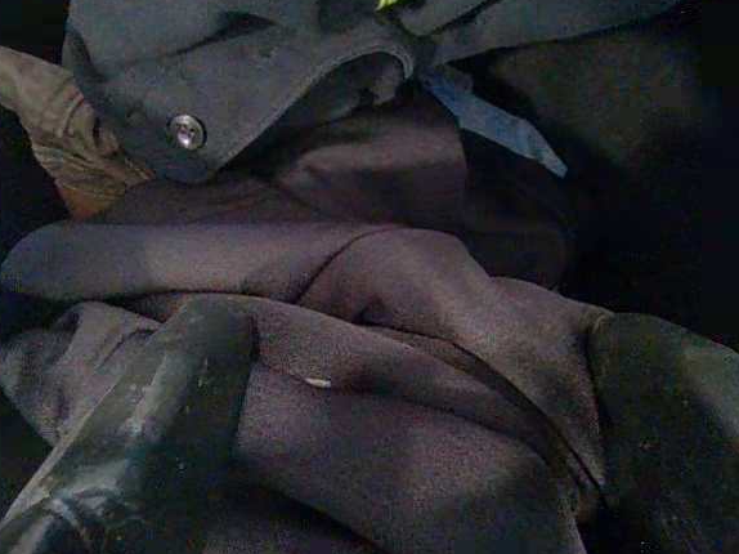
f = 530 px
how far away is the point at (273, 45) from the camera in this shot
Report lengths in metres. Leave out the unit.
0.135
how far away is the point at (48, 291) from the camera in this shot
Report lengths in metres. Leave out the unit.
0.126
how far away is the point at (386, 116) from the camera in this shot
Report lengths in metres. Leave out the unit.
0.177
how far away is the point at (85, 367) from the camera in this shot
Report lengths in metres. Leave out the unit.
0.108
